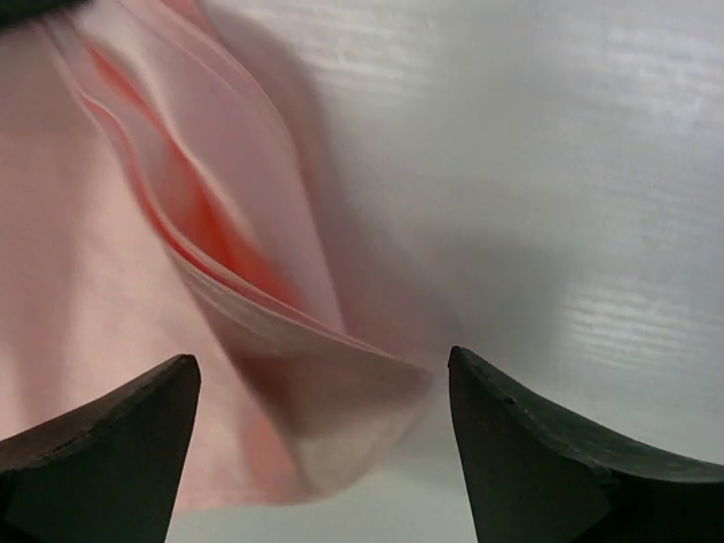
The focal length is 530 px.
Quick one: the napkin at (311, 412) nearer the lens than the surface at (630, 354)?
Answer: no
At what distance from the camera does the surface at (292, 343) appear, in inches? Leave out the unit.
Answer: 7.1
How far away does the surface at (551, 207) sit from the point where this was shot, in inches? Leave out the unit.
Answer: 6.2
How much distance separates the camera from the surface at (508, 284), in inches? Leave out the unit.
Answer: 6.6
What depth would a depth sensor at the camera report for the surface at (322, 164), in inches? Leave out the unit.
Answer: 6.8
